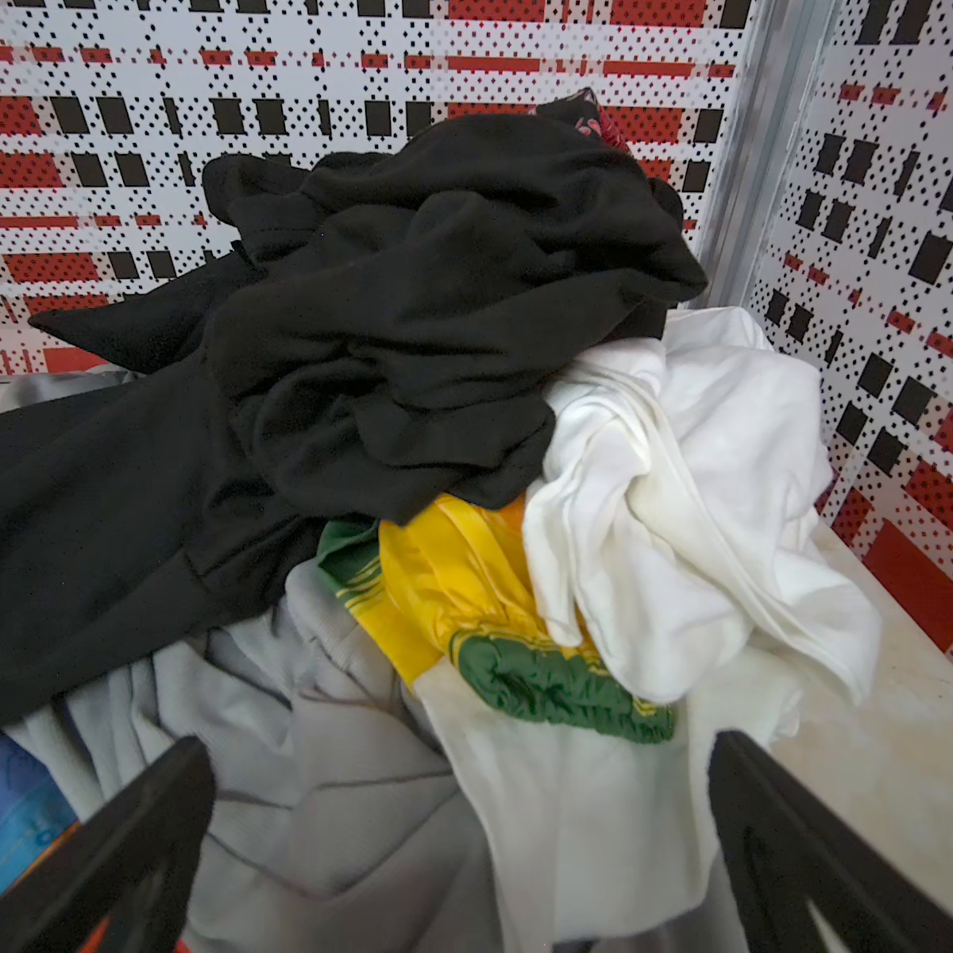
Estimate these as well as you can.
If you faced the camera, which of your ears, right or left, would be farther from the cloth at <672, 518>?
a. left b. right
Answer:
b
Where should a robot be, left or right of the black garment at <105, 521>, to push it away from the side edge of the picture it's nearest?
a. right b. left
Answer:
b
